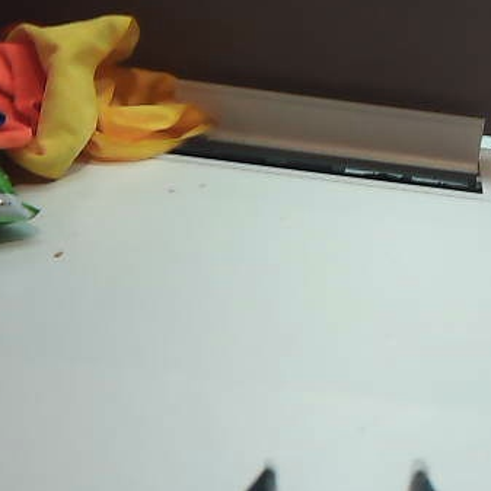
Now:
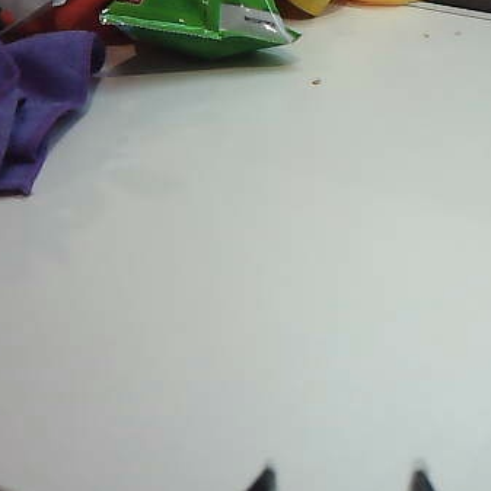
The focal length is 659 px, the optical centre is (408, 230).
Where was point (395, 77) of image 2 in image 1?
[141, 240]
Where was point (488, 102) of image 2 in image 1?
[230, 256]
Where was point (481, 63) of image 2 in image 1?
[224, 215]
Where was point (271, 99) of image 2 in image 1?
[12, 280]
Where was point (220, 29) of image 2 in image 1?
out of view
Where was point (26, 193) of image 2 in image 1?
out of view
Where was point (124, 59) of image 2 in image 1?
out of view
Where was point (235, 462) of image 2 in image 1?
out of view
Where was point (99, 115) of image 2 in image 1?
out of view
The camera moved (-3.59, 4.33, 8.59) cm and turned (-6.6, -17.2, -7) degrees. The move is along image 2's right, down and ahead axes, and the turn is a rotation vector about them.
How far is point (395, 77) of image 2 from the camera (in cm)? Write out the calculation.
Match in image 1: (141, 240)
Lens distortion: small
Corrected for the turn = (141, 240) rotated by (6.6, 17.2, 7) degrees = (356, 146)
Shift in y = 146 - 77 = 69 px
Pixels from centre = 146 - 230 = -84 px
Depth = (focal length * move down - pixels from centre * move ahead) / shift = (659 * 4.33 - (-84) * 8.59) / 69 = (2853.47 - (-721.56)) / 69 = 3575.03 / 69 = 51.8 cm
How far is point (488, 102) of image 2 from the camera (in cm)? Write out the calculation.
Match in image 1: (230, 256)
Lens distortion: small
Corrected for the turn = (230, 256) rotated by (6.6, 17.2, 7) degrees = (434, 171)
Shift in y = 171 - 102 = 69 px
Pixels from centre = 171 - 230 = -59 px
Depth = (focal length * move down - pixels from centre * move ahead) / shift = (659 * 4.33 - (-59) * 8.59) / 69 = (2853.47 - (-506.81)) / 69 = 3360.28 / 69 = 48.7 cm
